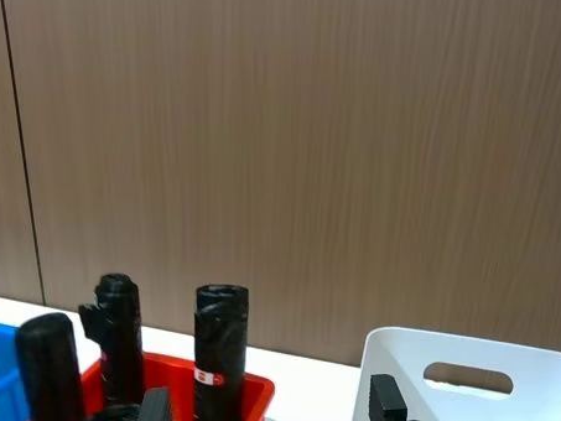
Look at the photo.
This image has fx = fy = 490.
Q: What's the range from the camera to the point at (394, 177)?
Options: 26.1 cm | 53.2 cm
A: 53.2 cm
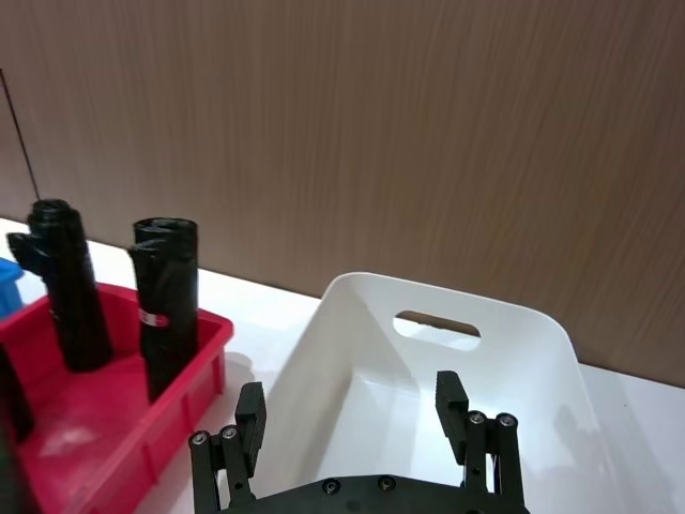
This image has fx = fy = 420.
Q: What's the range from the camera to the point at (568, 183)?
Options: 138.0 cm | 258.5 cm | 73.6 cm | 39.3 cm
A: 39.3 cm
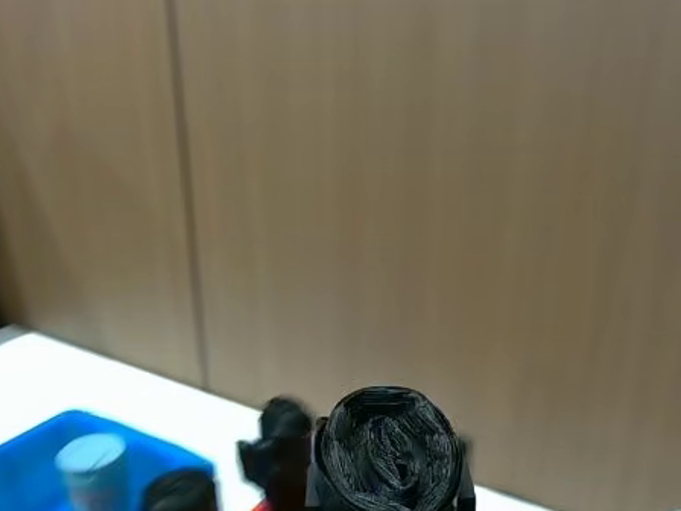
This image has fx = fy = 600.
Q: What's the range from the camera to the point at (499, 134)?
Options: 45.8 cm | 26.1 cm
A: 45.8 cm
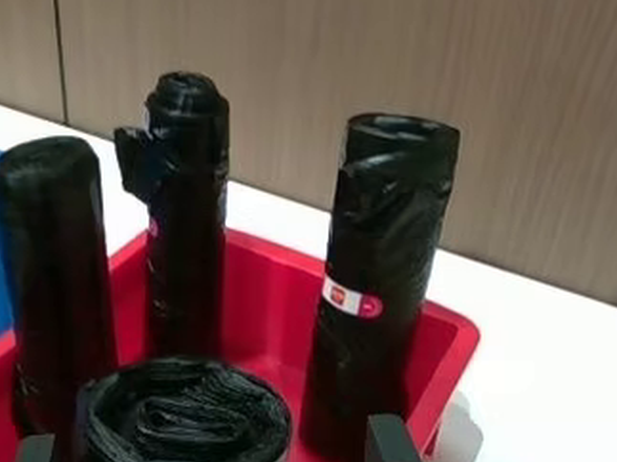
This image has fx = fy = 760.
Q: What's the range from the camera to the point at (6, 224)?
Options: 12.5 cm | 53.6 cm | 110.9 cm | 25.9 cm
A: 25.9 cm
